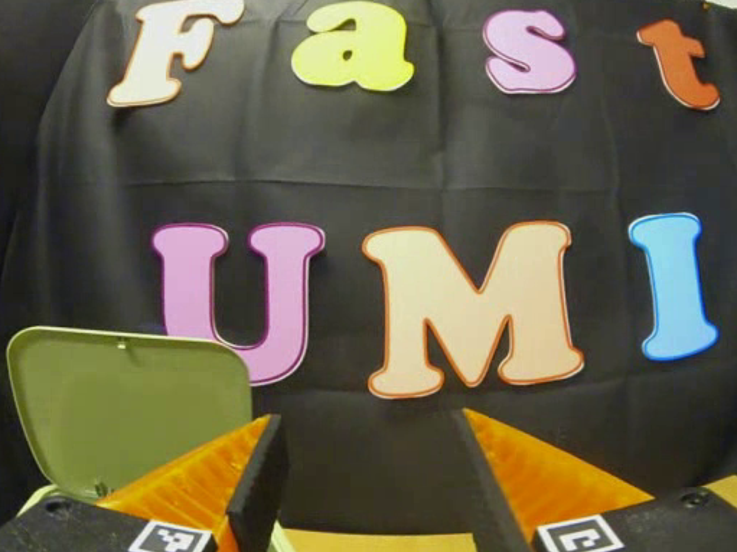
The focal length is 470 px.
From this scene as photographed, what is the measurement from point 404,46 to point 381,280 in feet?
1.589

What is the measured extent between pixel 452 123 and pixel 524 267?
300 millimetres

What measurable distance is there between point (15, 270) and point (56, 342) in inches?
22.23

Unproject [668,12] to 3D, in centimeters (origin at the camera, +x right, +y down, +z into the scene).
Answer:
(67.8, -63.3, 69.9)

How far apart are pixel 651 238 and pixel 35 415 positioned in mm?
853

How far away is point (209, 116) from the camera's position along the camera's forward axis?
0.728m

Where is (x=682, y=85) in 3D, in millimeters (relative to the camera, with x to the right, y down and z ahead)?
(630, -401, 683)

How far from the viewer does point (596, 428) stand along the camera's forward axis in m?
0.652

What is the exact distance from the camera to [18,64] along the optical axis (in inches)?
22.83

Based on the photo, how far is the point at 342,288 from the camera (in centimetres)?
69.7

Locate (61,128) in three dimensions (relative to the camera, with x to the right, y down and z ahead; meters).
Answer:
(-0.619, -0.306, 0.727)

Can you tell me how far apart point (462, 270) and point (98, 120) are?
0.739 meters

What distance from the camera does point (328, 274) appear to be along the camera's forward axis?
70.0cm

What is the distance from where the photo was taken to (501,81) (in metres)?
0.724

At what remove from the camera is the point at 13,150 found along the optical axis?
25.31 inches

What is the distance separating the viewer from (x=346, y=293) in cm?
69.7

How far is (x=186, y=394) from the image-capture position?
33.8 cm

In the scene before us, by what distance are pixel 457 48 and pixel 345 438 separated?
78.7cm
